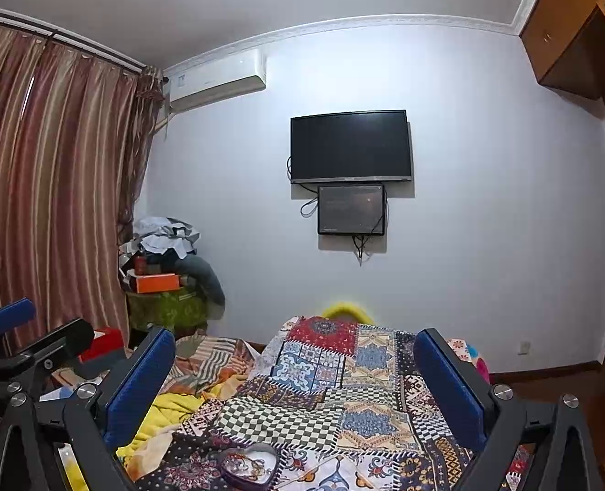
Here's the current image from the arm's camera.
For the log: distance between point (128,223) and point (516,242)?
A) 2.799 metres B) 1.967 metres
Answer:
A
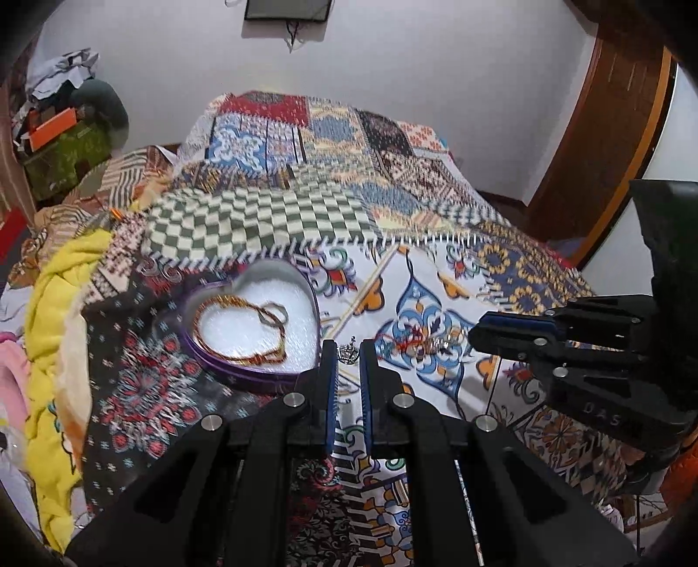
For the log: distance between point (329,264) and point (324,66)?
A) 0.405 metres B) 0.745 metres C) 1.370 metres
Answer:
C
